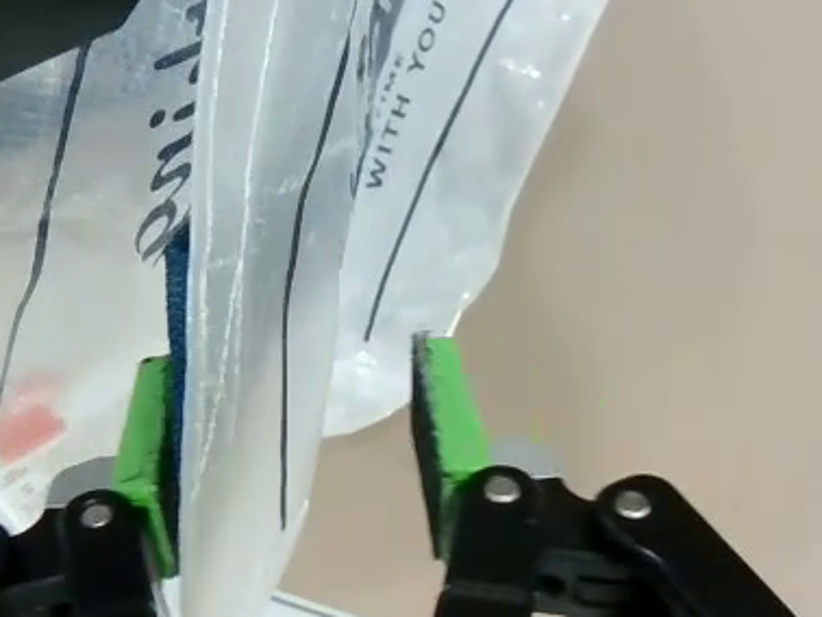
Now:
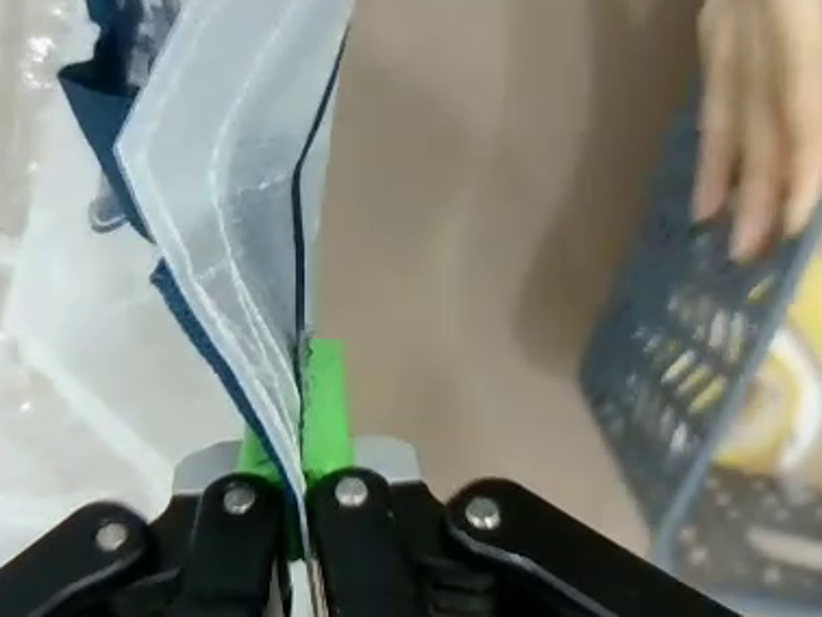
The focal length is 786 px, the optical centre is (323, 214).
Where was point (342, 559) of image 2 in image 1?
on the gripper
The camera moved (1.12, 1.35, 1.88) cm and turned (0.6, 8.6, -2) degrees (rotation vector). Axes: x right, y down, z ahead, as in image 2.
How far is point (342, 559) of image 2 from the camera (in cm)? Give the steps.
Match in image 1: it moves with the camera, so can't triangulate
Depth by eye ≈ 8.9 cm
